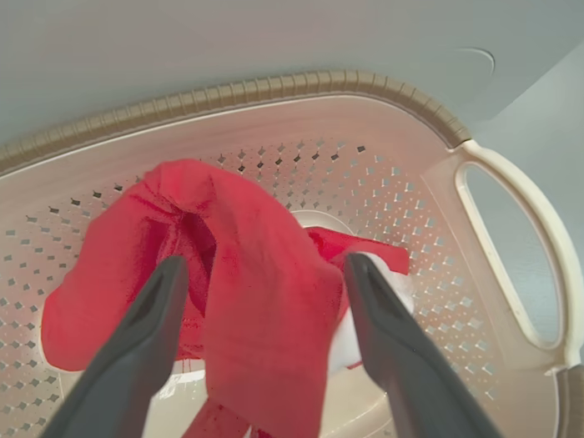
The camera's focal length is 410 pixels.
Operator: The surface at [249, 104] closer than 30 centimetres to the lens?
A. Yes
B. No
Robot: A
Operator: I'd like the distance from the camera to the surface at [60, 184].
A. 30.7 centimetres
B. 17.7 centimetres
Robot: B
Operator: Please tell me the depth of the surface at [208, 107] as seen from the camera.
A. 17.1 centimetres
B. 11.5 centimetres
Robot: A
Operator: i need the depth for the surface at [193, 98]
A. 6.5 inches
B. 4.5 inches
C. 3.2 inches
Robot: A
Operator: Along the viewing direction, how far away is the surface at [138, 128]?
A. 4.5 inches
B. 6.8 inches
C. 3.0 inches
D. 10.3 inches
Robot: B
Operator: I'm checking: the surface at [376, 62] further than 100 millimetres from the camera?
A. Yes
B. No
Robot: A
